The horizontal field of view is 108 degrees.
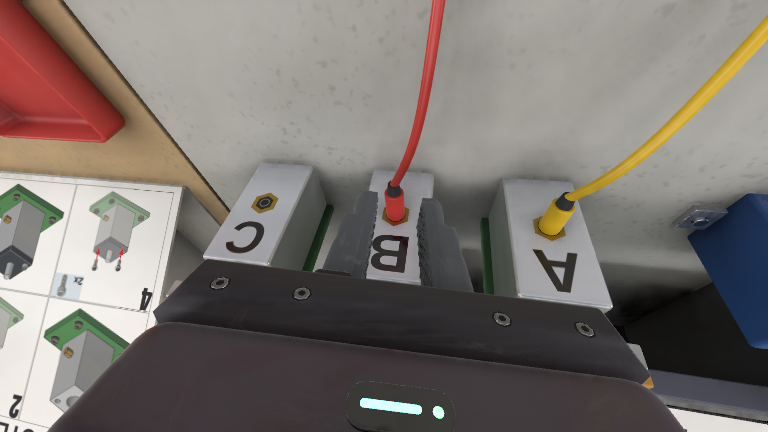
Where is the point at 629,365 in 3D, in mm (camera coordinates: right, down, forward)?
(55, 33, 62)

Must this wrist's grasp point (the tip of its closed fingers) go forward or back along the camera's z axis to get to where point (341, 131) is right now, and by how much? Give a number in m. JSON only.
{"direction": "forward", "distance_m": 0.061}

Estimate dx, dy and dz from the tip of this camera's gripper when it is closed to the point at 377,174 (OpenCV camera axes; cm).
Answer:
(-1.4, -3.3, 8.1)

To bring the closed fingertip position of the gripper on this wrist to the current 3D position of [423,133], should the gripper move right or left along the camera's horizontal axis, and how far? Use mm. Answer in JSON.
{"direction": "right", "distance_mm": 22}

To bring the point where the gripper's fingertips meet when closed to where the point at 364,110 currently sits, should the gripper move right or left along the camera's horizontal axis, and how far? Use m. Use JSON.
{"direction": "left", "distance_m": 0.023}

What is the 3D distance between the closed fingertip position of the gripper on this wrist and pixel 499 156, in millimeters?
107

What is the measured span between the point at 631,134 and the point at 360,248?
20.2 centimetres

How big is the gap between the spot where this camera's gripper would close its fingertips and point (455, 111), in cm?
8.6

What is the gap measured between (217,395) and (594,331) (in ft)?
0.274

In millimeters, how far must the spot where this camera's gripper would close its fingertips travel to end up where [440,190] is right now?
107

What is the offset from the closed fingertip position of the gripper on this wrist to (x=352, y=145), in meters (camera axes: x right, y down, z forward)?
(-0.035, -0.055, 0.070)

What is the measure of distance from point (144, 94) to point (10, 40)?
0.067 meters

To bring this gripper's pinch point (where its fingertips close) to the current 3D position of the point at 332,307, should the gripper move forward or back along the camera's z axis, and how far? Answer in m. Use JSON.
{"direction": "back", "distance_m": 0.096}

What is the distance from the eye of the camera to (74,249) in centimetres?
32.3

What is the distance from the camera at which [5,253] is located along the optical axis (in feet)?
1.104

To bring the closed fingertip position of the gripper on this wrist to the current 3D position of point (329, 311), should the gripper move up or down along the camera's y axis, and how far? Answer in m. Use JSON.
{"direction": "down", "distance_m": 0.026}

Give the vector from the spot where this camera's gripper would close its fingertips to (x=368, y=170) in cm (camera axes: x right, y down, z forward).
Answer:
(-2.2, -3.8, 9.0)

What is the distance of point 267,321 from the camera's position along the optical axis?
0.062 meters

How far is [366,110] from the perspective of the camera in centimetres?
20.6

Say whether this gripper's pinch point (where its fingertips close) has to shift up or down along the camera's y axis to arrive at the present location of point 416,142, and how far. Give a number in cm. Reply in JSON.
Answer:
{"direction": "up", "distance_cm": 4.0}
